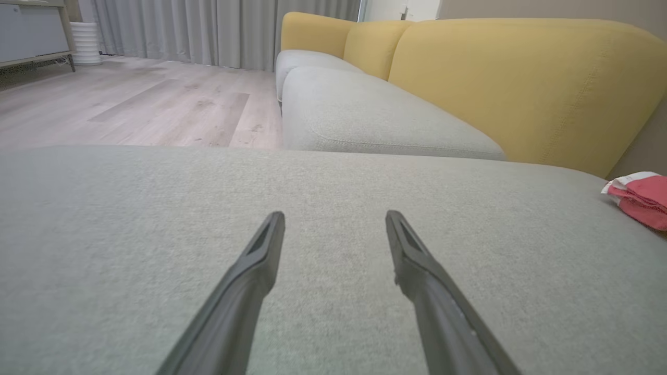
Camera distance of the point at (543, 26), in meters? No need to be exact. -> 0.66 meters
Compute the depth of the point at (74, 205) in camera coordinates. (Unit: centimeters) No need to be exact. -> 20 centimeters
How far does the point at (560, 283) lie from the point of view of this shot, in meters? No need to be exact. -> 0.20 meters
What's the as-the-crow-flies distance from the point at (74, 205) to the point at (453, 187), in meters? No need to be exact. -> 0.38 meters
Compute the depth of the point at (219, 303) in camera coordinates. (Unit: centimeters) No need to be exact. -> 6 centimeters
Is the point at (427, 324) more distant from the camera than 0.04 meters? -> Yes
